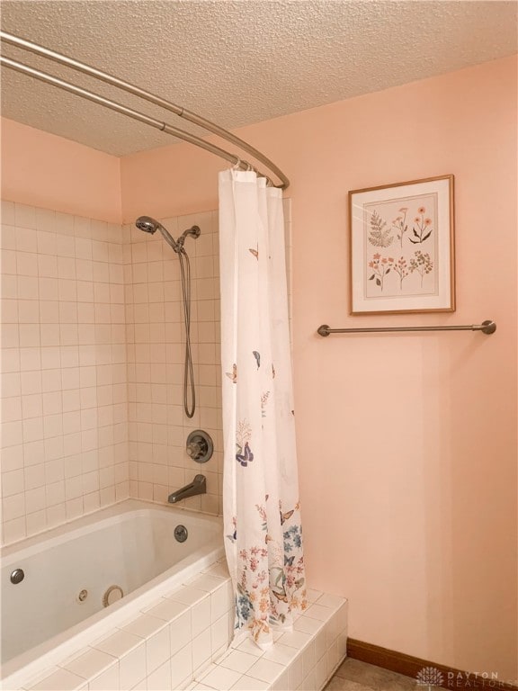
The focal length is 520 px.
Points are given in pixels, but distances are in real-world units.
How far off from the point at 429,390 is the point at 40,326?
1804 mm

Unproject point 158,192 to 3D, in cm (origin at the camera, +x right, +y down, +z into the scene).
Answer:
(-54, -83, 282)

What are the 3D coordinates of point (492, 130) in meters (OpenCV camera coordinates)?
(0.88, -0.81, 1.96)

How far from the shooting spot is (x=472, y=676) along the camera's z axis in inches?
80.6

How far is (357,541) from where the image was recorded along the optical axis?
2293 millimetres

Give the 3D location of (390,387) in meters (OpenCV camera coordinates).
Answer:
(0.55, 0.18, 2.19)

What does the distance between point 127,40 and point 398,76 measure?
1.04 m

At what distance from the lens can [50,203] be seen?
2.58 meters

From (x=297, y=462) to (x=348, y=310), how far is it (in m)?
0.71

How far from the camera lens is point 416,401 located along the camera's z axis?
2.14 meters

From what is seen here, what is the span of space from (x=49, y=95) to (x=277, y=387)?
5.04 feet

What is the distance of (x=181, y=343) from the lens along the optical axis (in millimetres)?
2781

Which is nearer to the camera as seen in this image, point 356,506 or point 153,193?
point 356,506

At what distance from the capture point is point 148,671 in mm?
1669

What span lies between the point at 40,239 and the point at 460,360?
6.50 ft

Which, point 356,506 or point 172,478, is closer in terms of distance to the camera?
point 356,506

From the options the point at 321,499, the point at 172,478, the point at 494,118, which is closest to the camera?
the point at 494,118

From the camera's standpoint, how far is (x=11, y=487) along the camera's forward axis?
2.37 metres

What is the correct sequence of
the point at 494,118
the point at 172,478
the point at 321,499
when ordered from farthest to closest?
the point at 172,478 > the point at 321,499 > the point at 494,118

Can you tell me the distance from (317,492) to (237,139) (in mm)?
1542

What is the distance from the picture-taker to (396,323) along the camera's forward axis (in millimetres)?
2176

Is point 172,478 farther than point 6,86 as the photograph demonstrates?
Yes

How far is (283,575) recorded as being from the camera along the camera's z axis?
7.00 ft
